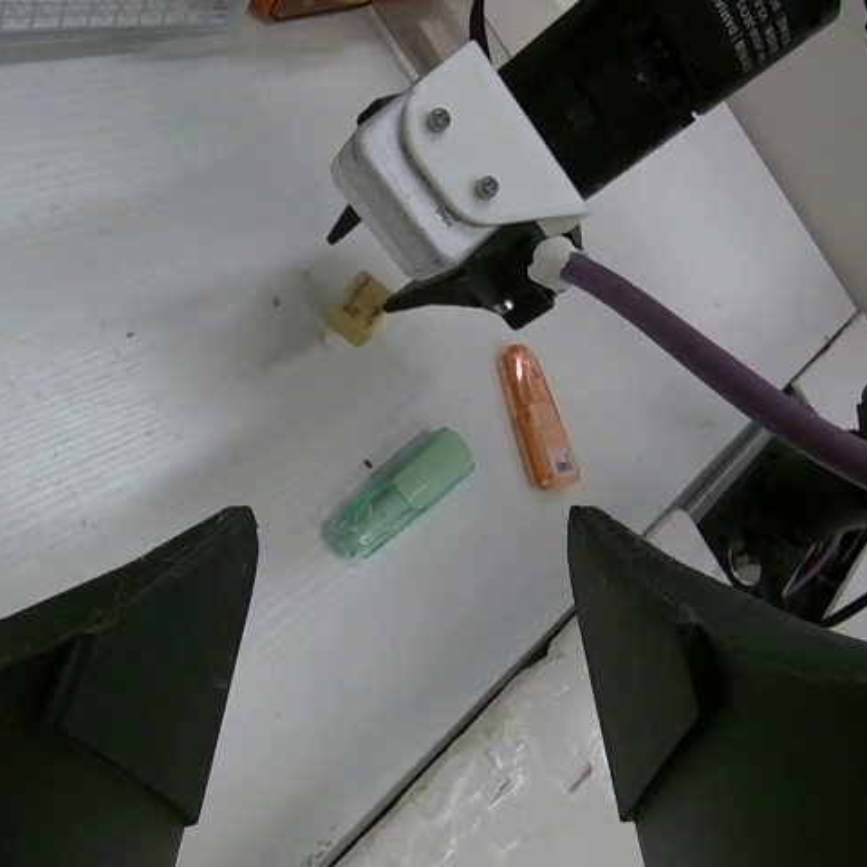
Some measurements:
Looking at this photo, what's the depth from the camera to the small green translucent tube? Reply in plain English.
Close to 0.324m.
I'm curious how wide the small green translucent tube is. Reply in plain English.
Around 0.026m, I'd say.
